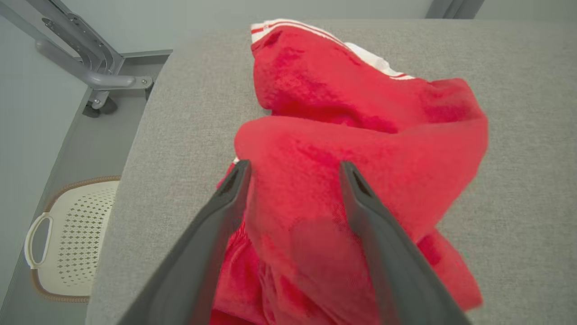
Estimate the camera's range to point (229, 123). 0.244 meters
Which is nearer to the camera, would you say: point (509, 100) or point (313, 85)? point (313, 85)
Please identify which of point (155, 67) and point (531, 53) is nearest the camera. point (531, 53)
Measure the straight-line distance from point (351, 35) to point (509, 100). 0.179 meters
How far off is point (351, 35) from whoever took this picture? 0.269 meters
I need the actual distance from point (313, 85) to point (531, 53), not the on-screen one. 0.269 meters
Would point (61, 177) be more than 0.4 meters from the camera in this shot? yes
